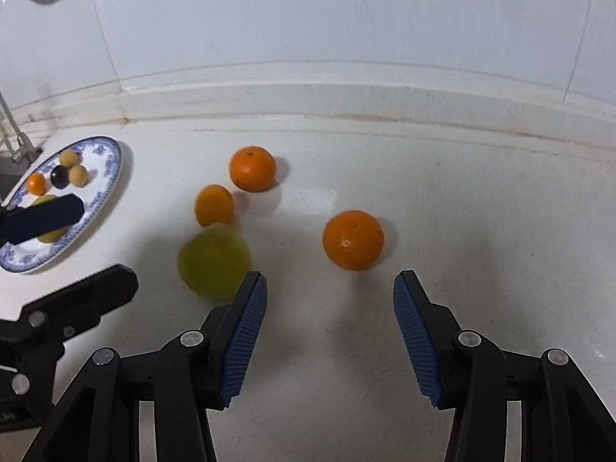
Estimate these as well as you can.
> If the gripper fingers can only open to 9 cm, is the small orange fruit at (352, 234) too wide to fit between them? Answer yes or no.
No
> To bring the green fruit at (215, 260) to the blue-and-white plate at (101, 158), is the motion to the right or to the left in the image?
Left
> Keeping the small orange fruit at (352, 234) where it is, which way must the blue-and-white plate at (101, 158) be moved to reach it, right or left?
Right
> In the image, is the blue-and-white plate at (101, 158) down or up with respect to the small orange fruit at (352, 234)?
Up
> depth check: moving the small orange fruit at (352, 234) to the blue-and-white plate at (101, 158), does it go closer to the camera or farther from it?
Farther
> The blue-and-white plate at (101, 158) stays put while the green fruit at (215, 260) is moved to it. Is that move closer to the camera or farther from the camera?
Farther
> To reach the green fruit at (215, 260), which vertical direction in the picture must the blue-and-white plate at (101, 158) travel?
Down
